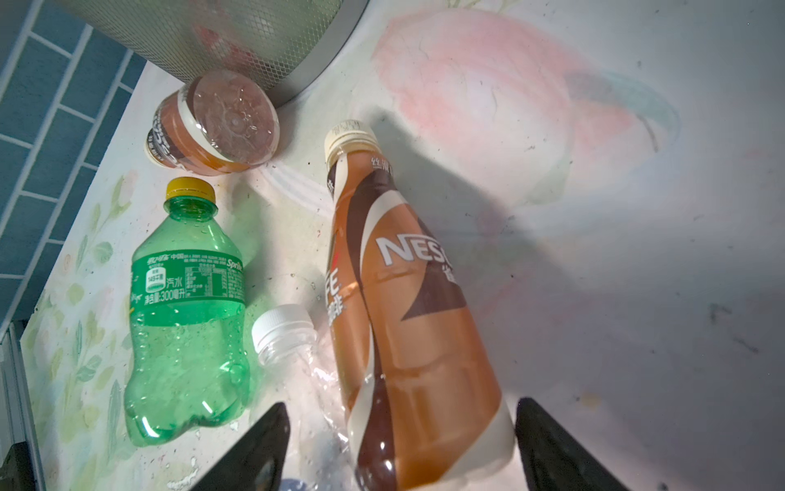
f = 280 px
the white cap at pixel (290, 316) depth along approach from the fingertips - 6.5 centimetres
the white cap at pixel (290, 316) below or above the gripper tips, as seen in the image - above
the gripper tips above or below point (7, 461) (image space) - above
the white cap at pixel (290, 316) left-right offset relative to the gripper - left 6.0 centimetres
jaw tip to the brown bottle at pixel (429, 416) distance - 2.2 centimetres
